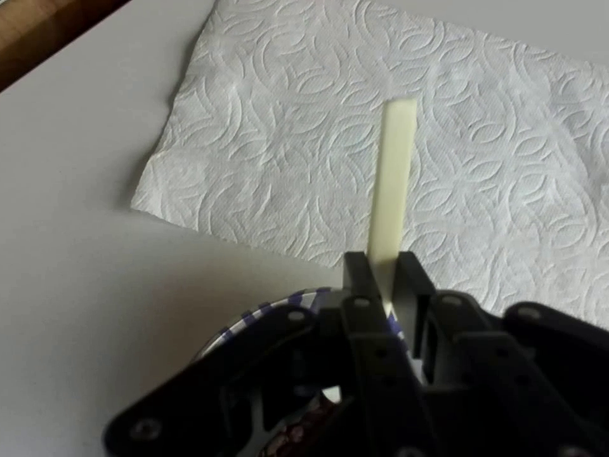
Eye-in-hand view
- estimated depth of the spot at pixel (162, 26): 27 cm.
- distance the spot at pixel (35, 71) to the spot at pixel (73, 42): 3 cm.
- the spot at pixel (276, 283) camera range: 23 cm.
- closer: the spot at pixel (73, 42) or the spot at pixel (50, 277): The spot at pixel (50, 277).
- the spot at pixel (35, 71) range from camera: 25 cm.
